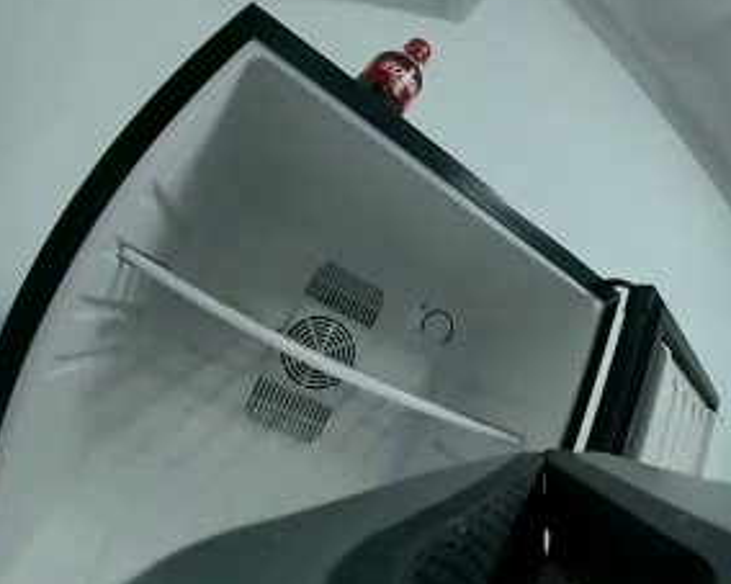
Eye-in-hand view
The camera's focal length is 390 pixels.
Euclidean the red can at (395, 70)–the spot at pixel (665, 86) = 203.1cm
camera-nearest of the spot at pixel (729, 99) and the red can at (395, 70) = The red can at (395, 70)
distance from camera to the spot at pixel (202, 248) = 43.2cm
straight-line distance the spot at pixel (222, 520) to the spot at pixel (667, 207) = 156.9cm
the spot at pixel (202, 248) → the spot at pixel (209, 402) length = 15.5cm
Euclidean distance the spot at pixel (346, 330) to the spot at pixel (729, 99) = 261.3cm
